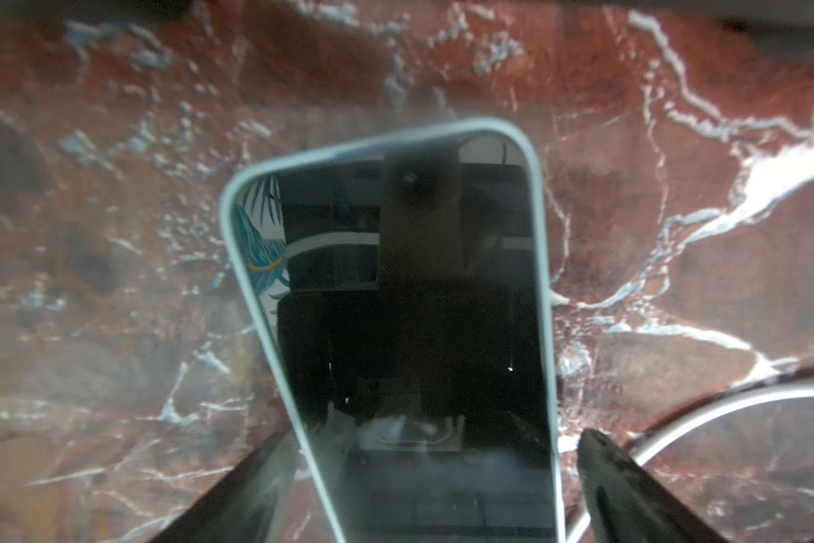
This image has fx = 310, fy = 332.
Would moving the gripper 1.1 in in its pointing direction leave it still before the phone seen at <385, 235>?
no

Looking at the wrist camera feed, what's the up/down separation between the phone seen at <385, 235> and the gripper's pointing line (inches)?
up by 2 in

